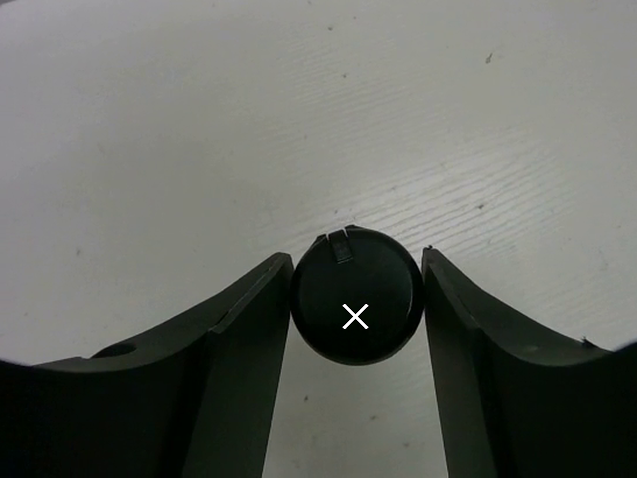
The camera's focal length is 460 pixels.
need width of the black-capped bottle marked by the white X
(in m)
Roughly 0.039 m

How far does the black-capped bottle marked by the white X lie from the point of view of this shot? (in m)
Roughly 0.132 m

